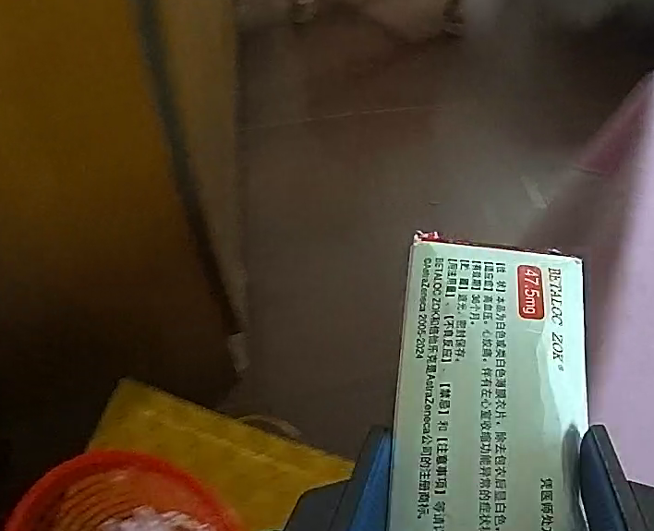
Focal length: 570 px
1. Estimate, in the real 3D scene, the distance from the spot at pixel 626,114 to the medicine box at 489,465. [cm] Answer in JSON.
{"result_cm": 42.2}
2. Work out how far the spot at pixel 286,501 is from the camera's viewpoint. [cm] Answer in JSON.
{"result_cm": 52.7}
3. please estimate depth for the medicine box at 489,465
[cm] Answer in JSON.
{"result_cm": 10.6}
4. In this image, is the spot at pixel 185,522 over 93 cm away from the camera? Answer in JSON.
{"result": false}
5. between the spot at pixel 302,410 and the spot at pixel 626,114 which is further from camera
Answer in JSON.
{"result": "spot at pixel 302,410"}
